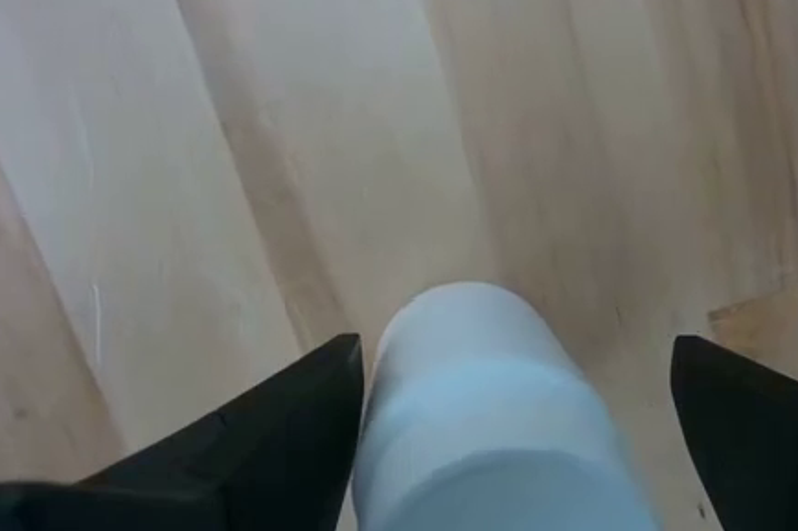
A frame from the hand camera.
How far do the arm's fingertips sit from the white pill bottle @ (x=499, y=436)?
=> about 0.047 m
